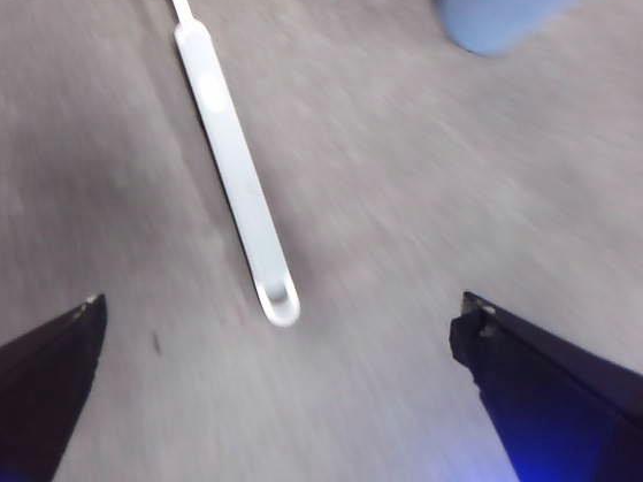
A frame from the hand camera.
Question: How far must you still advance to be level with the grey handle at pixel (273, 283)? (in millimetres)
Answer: 132

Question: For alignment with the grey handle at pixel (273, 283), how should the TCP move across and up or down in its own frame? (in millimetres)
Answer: left: 6, down: 60

